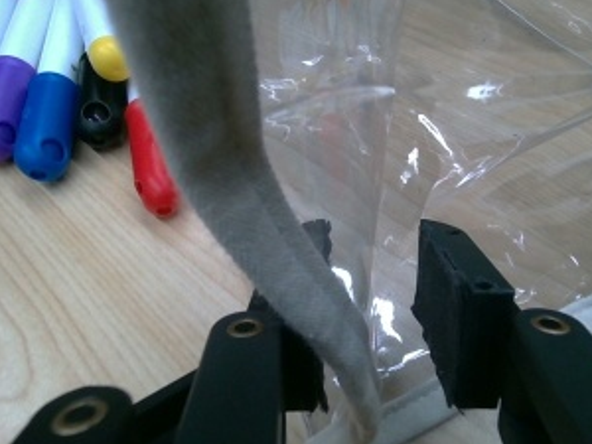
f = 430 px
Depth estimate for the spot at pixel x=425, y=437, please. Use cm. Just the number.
9.8

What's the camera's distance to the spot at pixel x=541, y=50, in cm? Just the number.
22.0

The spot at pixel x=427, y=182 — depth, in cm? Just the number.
16.3

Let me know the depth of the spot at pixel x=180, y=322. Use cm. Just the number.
13.1

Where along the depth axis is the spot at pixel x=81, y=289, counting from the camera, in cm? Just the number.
13.8

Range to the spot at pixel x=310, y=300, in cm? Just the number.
6.6

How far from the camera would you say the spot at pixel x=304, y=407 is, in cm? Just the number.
7.5

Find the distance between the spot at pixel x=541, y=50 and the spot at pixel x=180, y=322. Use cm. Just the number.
22.5

